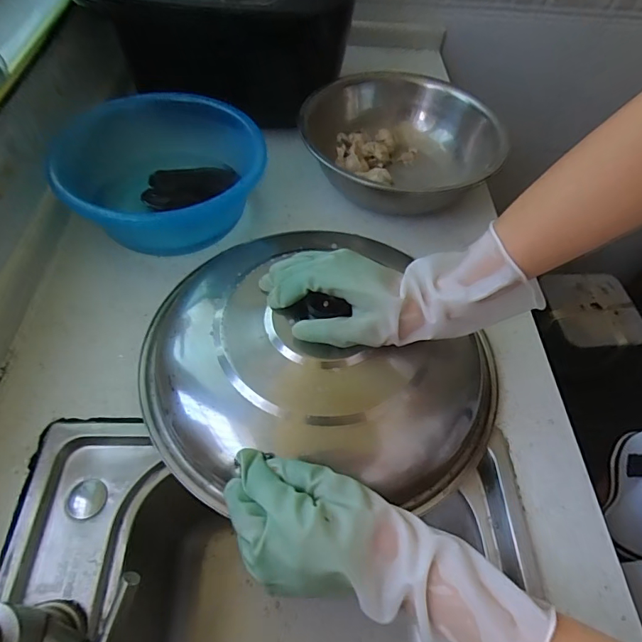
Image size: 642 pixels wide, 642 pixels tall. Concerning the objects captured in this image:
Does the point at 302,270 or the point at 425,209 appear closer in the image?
the point at 302,270

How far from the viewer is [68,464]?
406 millimetres

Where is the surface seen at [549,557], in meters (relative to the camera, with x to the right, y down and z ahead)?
(0.192, 0.199, 0.384)

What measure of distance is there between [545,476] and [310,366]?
0.794 ft

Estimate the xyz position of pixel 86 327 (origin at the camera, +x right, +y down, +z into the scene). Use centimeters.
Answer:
(-25.5, 0.7, 49.7)

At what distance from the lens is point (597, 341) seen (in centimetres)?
120.5

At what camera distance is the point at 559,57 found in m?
0.92

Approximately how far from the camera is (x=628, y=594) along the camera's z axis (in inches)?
14.53

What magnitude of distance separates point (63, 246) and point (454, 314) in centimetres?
44.8

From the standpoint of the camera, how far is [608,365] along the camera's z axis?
52.46 inches

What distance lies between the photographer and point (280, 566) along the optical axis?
31.0 cm

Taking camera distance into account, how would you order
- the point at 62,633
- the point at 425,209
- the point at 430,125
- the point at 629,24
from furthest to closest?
the point at 629,24
the point at 430,125
the point at 425,209
the point at 62,633

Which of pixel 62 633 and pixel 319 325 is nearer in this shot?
pixel 62 633

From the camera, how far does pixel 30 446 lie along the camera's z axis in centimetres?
41.2

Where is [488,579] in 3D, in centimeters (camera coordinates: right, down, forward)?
(10.6, 16.3, 28.7)

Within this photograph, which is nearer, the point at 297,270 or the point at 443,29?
the point at 297,270

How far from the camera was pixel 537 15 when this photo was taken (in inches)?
33.87

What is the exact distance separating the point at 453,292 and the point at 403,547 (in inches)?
7.84

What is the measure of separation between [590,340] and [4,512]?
1.29 meters

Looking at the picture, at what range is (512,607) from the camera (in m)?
0.27

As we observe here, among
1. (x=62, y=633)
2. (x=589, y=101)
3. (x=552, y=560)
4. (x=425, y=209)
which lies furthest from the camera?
(x=589, y=101)

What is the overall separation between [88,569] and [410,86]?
693 mm

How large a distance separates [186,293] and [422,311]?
27.1 cm
